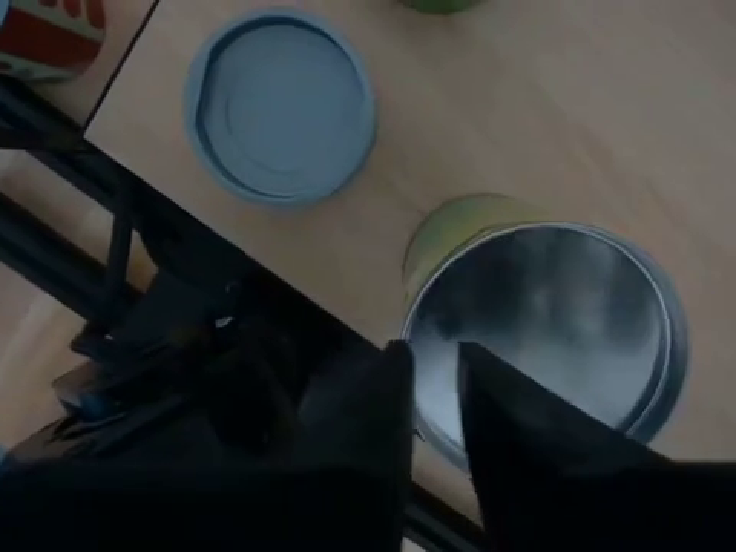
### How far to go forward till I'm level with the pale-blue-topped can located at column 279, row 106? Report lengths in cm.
9.1 cm

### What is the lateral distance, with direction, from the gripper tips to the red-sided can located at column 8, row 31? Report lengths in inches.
6.4 in to the left

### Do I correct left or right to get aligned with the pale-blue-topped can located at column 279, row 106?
Left

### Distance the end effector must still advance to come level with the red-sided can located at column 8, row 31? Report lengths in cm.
11.8 cm

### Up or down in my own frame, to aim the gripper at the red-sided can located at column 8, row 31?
Up

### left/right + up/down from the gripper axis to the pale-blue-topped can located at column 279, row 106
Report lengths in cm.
5.2 cm to the left, 5.3 cm up

